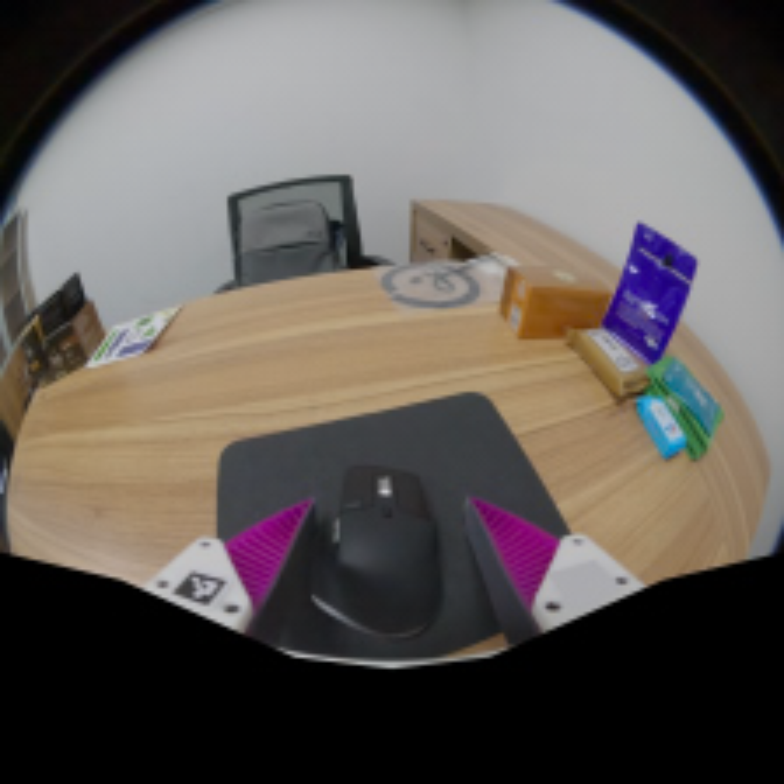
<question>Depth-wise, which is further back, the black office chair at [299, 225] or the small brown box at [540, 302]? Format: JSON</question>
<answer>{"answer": "black office chair"}</answer>
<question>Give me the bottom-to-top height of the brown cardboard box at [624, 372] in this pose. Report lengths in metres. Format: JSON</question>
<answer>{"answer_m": 0.034}</answer>
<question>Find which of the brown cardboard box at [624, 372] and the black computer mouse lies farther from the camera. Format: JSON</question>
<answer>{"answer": "brown cardboard box"}</answer>
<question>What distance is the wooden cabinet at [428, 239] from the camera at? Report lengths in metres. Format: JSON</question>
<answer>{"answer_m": 1.044}</answer>
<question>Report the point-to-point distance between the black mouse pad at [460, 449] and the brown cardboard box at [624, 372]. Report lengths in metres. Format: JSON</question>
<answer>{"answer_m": 0.225}</answer>
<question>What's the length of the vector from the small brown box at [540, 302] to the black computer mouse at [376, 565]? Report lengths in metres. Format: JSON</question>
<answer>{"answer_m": 0.334}</answer>
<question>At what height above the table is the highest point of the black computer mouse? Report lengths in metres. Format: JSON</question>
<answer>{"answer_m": 0.041}</answer>
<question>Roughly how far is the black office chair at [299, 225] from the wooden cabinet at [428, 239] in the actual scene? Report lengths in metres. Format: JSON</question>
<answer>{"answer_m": 0.497}</answer>
